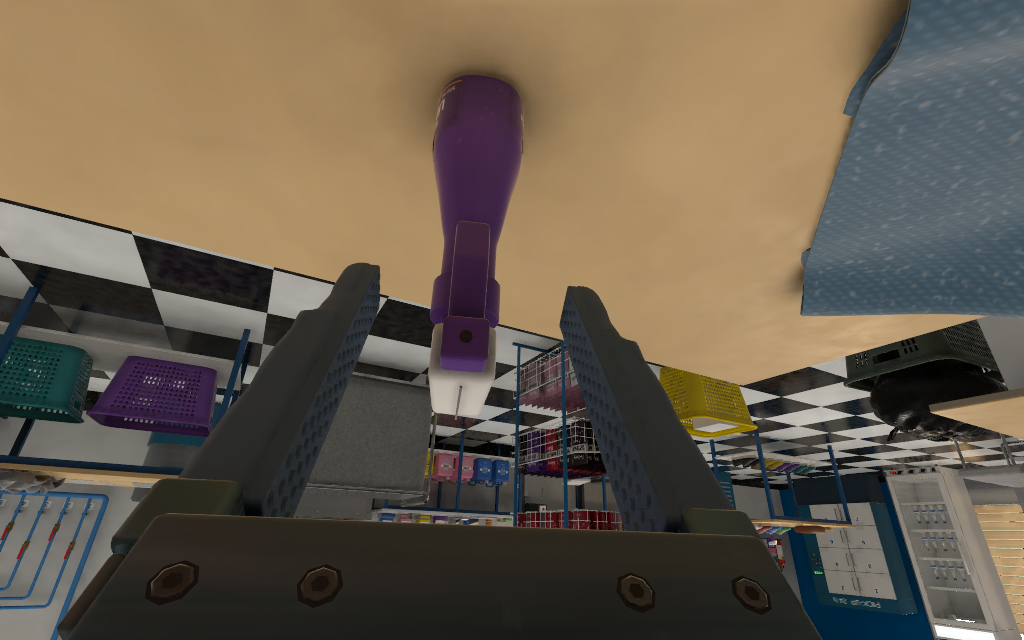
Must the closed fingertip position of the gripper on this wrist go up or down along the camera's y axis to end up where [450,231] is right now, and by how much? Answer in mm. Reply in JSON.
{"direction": "up", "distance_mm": 36}

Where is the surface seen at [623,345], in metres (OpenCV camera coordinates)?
(0.032, 0.007, 0.132)

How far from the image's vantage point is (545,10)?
0.743 ft

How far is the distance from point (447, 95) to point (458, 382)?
0.560 feet

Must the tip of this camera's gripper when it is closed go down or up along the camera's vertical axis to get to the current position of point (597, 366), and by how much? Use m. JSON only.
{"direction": "down", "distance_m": 0.021}

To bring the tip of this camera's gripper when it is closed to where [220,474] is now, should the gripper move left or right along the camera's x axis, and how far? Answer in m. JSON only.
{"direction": "left", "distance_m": 0.033}

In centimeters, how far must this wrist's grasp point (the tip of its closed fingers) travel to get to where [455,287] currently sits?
1.4

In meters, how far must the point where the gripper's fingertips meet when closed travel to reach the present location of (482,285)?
0.013

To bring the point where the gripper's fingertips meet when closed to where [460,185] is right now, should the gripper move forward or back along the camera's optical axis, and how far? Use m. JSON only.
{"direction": "forward", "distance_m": 0.065}

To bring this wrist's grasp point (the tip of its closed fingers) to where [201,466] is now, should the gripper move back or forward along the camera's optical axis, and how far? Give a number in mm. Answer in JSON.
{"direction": "back", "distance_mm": 93}

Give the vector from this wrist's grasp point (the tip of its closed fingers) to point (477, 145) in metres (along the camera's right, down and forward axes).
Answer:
(-0.004, -0.081, 0.069)

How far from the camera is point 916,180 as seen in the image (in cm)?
31.5

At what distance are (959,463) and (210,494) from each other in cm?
833.7

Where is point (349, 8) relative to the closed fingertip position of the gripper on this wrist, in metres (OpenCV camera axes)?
(-0.067, -0.146, 0.061)

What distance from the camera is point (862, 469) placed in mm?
6515

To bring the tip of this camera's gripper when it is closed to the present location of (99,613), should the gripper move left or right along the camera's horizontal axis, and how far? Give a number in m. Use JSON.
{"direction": "left", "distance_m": 0.027}

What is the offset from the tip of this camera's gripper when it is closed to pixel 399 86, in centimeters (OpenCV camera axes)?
(-5.1, -12.7, 10.0)

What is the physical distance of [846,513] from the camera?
475.2 cm

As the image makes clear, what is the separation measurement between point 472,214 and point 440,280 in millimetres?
39

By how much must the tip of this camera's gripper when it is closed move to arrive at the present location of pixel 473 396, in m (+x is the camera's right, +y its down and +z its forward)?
(-0.002, 0.039, 0.017)
